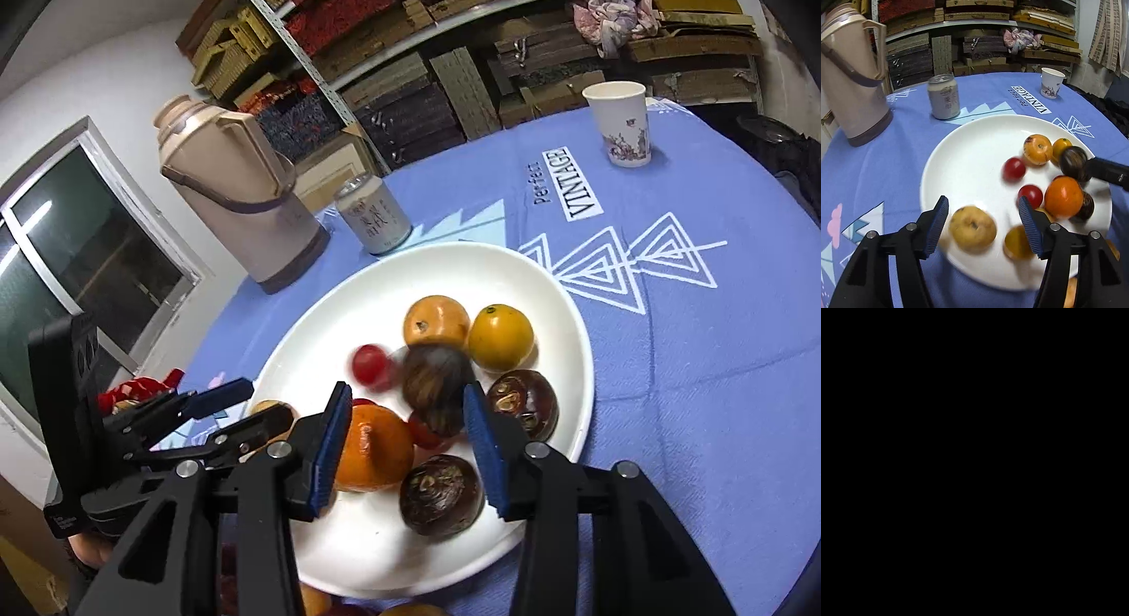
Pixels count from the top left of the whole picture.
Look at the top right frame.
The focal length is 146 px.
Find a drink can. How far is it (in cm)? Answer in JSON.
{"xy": [943, 97], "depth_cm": 26.1}
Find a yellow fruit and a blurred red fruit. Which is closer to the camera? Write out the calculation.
Yellow fruit: at (972, 228), depth ≈ 11.9 cm
Blurred red fruit: at (1013, 169), depth ≈ 17.6 cm
Compare the depths: 11.9 < 17.6
Closer to the camera: yellow fruit
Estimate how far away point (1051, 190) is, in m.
0.137
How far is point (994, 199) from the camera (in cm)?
18.1
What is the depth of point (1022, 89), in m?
0.409
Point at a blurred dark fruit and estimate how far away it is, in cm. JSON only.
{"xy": [1073, 162], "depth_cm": 16.3}
